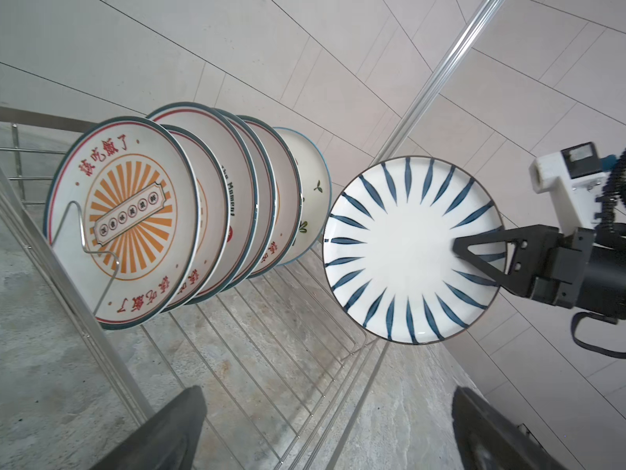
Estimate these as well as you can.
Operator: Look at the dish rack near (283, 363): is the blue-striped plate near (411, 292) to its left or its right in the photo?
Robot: Right.
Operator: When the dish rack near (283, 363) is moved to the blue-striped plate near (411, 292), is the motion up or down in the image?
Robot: Up.
